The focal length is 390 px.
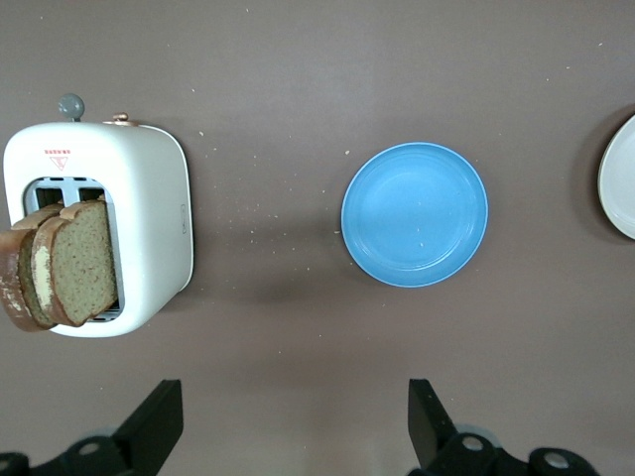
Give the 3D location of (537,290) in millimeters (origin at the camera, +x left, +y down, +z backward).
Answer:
(-324, 72, -572)

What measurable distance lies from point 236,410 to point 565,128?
638 millimetres

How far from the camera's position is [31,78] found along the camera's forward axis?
0.492 m

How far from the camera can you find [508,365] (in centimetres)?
60.2

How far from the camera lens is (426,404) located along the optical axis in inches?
5.00

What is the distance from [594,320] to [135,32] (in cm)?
76.7

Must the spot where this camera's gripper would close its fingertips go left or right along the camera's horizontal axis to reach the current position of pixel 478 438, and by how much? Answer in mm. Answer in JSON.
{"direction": "right", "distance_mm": 53}

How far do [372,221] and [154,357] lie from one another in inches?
15.46

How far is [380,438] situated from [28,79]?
73.0 cm

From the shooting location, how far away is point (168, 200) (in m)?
0.449

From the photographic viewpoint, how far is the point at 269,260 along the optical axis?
556 millimetres

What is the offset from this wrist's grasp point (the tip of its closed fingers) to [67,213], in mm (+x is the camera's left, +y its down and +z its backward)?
(216, -88, -178)

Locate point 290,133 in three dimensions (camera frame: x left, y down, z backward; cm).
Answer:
(4.1, -14.5, -51.3)

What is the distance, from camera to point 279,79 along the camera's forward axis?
497 millimetres

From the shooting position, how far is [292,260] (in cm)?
55.6

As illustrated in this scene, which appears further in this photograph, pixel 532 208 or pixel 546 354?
pixel 546 354

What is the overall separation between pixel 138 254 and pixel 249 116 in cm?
23.2

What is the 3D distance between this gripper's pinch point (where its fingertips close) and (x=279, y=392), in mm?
481

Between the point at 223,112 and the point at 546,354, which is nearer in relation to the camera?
the point at 223,112

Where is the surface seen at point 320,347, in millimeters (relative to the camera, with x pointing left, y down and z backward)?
(-1, 162, -591)

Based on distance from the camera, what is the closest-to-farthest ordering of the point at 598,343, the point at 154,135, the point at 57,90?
the point at 154,135, the point at 57,90, the point at 598,343

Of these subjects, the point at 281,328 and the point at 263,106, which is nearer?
the point at 263,106

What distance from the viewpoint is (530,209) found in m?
0.543

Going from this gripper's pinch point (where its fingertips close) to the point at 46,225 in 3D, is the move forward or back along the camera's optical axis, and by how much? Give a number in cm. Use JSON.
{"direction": "forward", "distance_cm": 16.6}

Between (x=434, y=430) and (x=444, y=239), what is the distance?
1.497ft

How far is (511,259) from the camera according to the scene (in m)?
0.560

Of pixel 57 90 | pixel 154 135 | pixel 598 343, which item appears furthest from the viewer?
pixel 598 343
